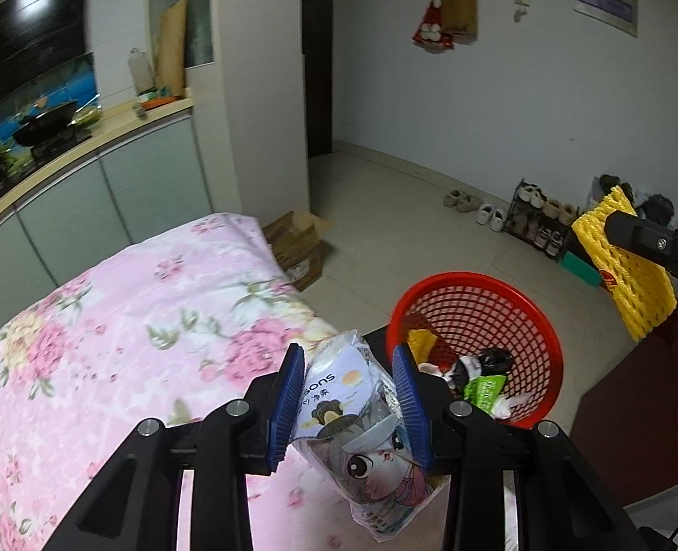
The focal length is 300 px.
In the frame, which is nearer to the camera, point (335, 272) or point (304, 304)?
point (304, 304)

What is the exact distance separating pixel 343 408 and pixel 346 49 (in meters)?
2.416

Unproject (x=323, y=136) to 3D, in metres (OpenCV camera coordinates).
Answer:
(-0.130, -1.142, 2.281)

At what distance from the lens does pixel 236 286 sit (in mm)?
315

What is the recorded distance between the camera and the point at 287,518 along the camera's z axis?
157mm

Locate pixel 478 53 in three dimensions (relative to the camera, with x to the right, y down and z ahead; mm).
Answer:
(796, -1292, 1251)

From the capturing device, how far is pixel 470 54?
4.224ft

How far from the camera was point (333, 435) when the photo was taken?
0.276 ft

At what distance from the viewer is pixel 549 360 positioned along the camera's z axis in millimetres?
274

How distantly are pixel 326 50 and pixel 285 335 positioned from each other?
232.4 cm

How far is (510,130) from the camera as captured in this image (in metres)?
1.413

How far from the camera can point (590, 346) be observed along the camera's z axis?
987 mm

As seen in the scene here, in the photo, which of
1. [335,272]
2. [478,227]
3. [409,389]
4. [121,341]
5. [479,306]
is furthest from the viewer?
[478,227]

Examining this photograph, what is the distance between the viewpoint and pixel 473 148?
5.466 feet

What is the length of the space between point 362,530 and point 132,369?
24.9 cm

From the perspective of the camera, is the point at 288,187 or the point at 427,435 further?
the point at 288,187

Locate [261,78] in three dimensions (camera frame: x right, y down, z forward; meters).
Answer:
(-0.250, -0.624, 0.784)

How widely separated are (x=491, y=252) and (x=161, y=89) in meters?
1.755

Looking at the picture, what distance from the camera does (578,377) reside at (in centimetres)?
88.8

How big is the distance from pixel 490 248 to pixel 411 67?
1.273 meters

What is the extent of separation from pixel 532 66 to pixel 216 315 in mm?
1853

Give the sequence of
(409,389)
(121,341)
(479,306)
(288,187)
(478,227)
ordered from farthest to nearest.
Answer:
(478,227) → (288,187) → (479,306) → (121,341) → (409,389)

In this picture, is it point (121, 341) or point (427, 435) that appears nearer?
point (427, 435)
